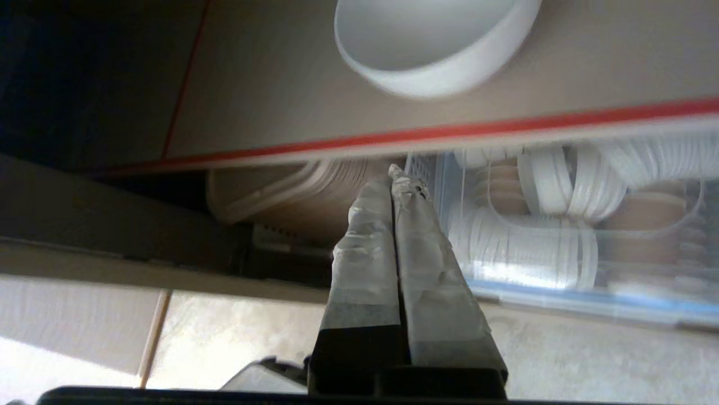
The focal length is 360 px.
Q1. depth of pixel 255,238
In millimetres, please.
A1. About 602 mm.

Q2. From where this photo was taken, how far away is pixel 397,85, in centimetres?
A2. The depth is 19.1 cm.

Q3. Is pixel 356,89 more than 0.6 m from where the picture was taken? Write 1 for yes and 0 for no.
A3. 0

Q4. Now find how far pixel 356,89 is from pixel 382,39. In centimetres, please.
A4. I get 5.9 cm.

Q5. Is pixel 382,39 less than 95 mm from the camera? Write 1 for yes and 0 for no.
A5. 0

